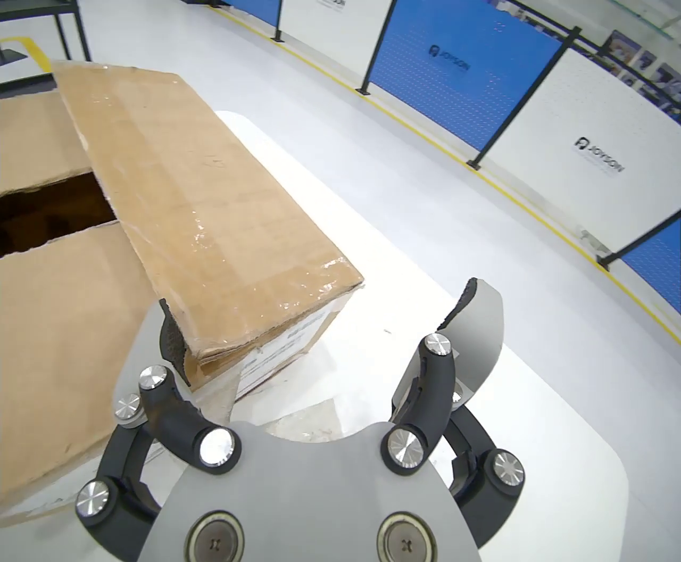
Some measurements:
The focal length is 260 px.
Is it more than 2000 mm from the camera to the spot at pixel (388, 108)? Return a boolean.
true

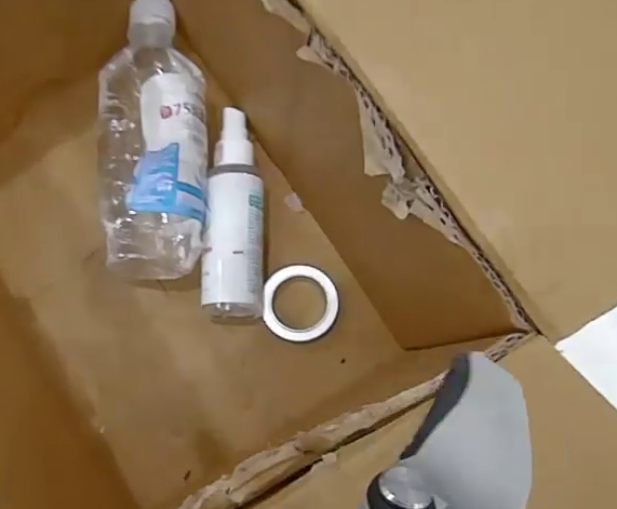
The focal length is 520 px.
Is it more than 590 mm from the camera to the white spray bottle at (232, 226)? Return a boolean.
false

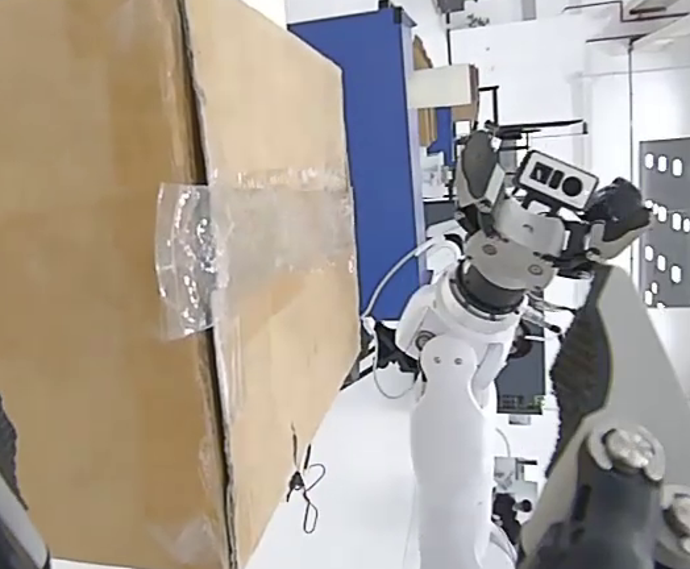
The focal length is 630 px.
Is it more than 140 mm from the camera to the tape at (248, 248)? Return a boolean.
true

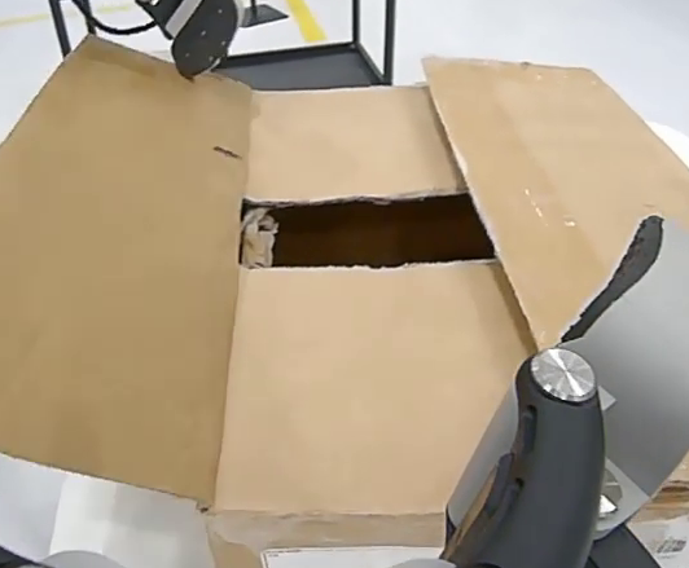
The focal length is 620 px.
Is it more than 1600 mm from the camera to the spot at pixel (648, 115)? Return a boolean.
true

